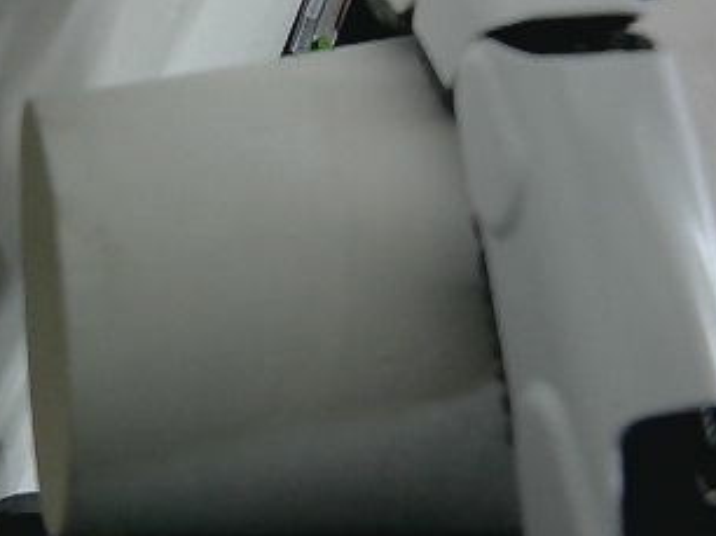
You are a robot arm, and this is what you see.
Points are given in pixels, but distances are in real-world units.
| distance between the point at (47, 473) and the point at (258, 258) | 3.8 centimeters. |
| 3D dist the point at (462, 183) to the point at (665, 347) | 2.9 centimeters. |
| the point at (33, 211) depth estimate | 11.8 centimeters. |
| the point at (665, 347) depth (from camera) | 8.7 centimeters. |
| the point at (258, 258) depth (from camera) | 10.3 centimeters. |
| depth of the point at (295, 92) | 11.6 centimeters. |
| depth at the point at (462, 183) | 10.9 centimeters. |
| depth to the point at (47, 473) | 11.9 centimeters. |
